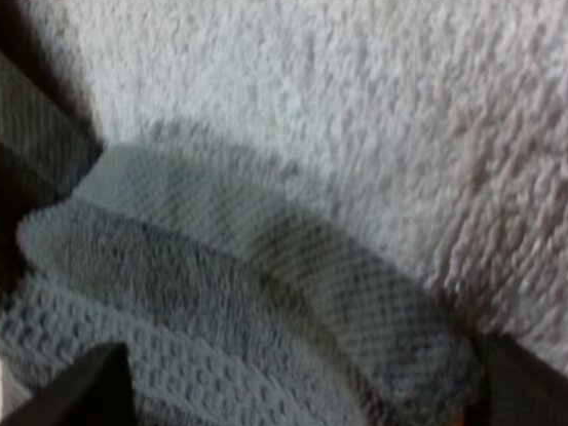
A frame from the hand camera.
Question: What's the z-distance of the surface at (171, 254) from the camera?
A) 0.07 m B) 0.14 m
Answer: B

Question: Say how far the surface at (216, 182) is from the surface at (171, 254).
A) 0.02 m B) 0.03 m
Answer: A

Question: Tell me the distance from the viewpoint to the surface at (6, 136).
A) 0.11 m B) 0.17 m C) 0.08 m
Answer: B

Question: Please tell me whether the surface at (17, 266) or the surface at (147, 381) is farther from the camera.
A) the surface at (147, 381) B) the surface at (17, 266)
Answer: B

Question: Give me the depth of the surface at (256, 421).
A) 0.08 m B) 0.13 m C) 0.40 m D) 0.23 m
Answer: B

